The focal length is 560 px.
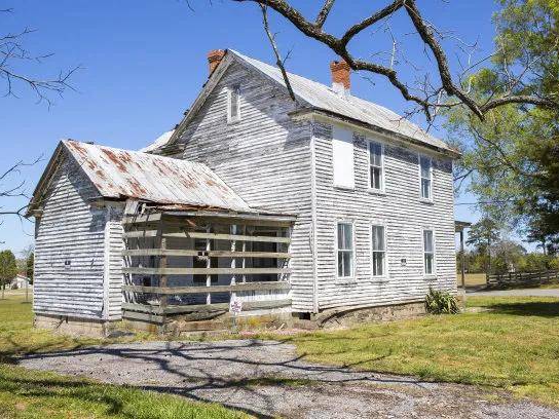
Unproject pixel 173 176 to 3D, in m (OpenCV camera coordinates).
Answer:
(-3.57, -1.12, 18.84)

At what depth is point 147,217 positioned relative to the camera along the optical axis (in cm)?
1515

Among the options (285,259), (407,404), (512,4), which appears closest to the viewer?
(407,404)

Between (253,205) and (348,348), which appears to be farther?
(253,205)

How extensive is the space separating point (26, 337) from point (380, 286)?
11.7 metres

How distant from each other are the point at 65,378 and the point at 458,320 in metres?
14.0

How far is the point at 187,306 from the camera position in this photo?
49.6ft

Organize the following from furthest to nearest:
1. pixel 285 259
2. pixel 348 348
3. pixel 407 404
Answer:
pixel 285 259, pixel 348 348, pixel 407 404

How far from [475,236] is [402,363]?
63.6 meters

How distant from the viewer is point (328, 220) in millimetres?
18141

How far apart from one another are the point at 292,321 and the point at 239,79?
887 cm

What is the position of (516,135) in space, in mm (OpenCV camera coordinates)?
(17239, -5424, 40907)

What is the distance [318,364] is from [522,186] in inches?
1329

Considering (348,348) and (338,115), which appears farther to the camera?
(338,115)

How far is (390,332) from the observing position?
16235 millimetres

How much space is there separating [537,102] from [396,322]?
13.4 meters

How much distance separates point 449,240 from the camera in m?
24.7

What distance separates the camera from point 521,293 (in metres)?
38.3

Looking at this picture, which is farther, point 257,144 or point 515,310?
point 515,310

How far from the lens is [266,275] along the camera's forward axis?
64.5ft

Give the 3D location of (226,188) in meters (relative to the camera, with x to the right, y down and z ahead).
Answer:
(-1.89, -0.75, 20.05)

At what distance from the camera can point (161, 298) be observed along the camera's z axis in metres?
14.5

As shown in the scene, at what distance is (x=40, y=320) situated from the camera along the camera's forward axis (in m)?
19.1
